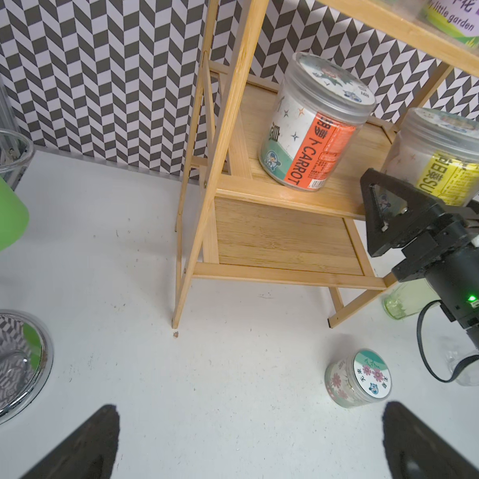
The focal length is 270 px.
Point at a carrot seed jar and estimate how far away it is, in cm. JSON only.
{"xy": [309, 123], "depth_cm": 22.7}
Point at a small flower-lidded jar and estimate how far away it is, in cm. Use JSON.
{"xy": [358, 377], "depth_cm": 44.5}
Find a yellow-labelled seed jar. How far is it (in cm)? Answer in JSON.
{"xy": [441, 165], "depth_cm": 24.0}
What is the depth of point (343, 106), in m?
0.21
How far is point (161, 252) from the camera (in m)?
0.54
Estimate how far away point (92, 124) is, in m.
0.56
